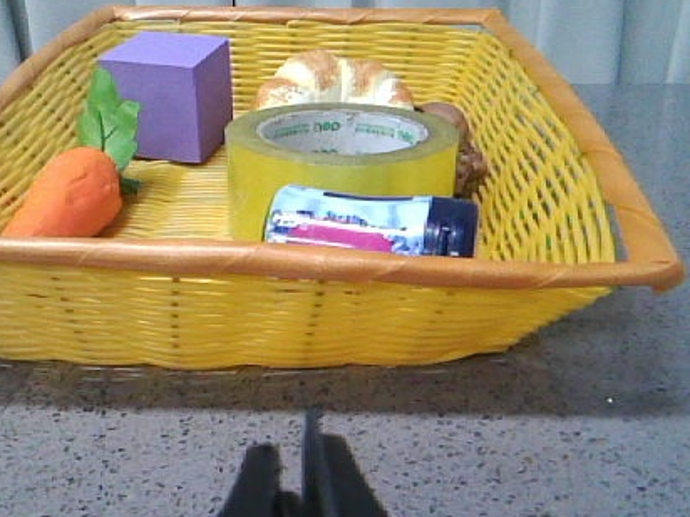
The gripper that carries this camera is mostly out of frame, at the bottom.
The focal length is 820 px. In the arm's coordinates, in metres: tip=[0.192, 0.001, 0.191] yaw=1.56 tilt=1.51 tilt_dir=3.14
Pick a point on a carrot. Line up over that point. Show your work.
Carrot: pixel (67, 194)
Where the gripper would land: below the picture
Offset right in the picture ~ -0.105 m
Offset up in the picture ~ 0.264 m
Picture right, in the arm's axes = (cos(yaw), sin(yaw)) = (cos(1.56), sin(1.56)) = (0.011, 1.000)
Picture up, in the arm's axes = (-sin(yaw), cos(yaw)) = (-1.000, 0.011)
Move = offset right * picture right + offset up * picture up = -0.105 * (0.011, 1.000) + 0.264 * (-1.000, 0.011) = (-0.265, -0.102) m
Goal = tip + move = (0.192, 0.001) + (-0.265, -0.102) = (-0.073, -0.101) m
Distance to move = sqrt((-0.265)**2 + (-0.102)**2) = 0.284 m
Lined up before the move (within 0.02 m)? 0.284 >= 0.02, so no
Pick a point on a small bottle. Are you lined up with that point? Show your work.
Small bottle: pixel (372, 221)
Where the gripper would land: below the picture
Offset right in the picture ~ 0.027 m
Offset up in the picture ~ 0.191 m
Picture right, in the arm's axes = (cos(yaw), sin(yaw)) = (cos(1.56), sin(1.56)) = (0.011, 1.000)
Picture up, in the arm's axes = (-sin(yaw), cos(yaw)) = (-1.000, 0.011)
Move = offset right * picture right + offset up * picture up = 0.027 * (0.011, 1.000) + 0.191 * (-1.000, 0.011) = (-0.191, 0.029) m
Goal = tip + move = (0.192, 0.001) + (-0.191, 0.029) = (0.001, 0.030) m
Distance to move = sqrt((-0.191)**2 + 0.029**2) = 0.193 m
Lined up (within 0.02 m)? 0.193 >= 0.02, so no
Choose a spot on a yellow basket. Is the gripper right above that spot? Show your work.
Yellow basket: pixel (257, 308)
Where the gripper would land: below the picture
Offset right in the picture ~ -0.015 m
Offset up in the picture ~ 0.145 m
Picture right, in the arm's axes = (cos(yaw), sin(yaw)) = (cos(1.56), sin(1.56)) = (0.011, 1.000)
Picture up, in the arm's axes = (-sin(yaw), cos(yaw)) = (-1.000, 0.011)
Move = offset right * picture right + offset up * picture up = -0.015 * (0.011, 1.000) + 0.145 * (-1.000, 0.011) = (-0.145, -0.013) m
Goal = tip + move = (0.192, 0.001) + (-0.145, -0.013) = (0.047, -0.012) m
Distance to move = sqrt((-0.145)**2 + (-0.013)**2) = 0.146 m
Lined up (within 0.02 m)? 0.146 >= 0.02, so no
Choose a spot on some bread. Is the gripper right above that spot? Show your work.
Bread: pixel (337, 81)
Where the gripper would land: below the picture
Offset right in the picture ~ 0.025 m
Offset up in the picture ~ 0.402 m
Picture right, in the arm's axes = (cos(yaw), sin(yaw)) = (cos(1.56), sin(1.56)) = (0.011, 1.000)
Picture up, in the arm's axes = (-sin(yaw), cos(yaw)) = (-1.000, 0.011)
Move = offset right * picture right + offset up * picture up = 0.025 * (0.011, 1.000) + 0.402 * (-1.000, 0.011) = (-0.402, 0.029) m
Goal = tip + move = (0.192, 0.001) + (-0.402, 0.029) = (-0.210, 0.030) m
Distance to move = sqrt((-0.402)**2 + 0.029**2) = 0.403 m
Lined up (within 0.02 m)? 0.403 >= 0.02, so no
